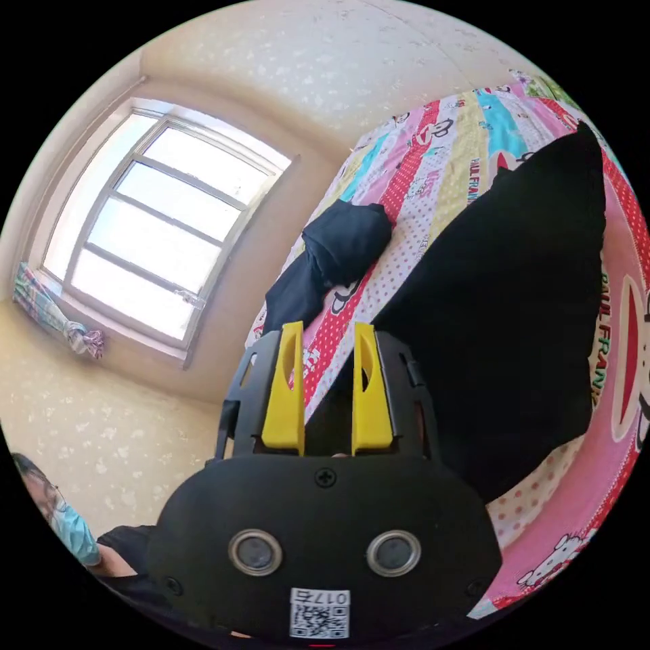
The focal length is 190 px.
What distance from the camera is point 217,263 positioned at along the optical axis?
1283 mm

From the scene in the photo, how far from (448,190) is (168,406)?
1.910 m

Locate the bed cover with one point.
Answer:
(440, 162)

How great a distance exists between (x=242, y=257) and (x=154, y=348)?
1.015 meters

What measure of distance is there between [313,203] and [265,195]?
15.77 inches

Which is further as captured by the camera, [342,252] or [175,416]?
[175,416]

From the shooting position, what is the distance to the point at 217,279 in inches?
50.03

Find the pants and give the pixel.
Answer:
[514, 305]

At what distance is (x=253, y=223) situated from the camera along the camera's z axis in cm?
127.0

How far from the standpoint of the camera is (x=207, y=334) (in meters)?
1.343

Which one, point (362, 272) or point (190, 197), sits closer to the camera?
point (362, 272)

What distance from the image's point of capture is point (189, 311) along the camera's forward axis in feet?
4.481

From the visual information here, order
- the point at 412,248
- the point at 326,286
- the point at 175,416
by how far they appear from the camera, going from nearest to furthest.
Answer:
the point at 412,248, the point at 326,286, the point at 175,416

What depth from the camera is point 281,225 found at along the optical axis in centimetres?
135.6

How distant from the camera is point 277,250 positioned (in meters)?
1.402

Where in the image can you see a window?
(156, 223)

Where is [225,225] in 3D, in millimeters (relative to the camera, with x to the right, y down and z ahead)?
(-849, -908, 1348)

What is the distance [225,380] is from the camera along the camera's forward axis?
1492 millimetres

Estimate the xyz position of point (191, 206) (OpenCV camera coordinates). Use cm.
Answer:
(-113.0, -106.1, 115.4)

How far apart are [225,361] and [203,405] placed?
451 mm
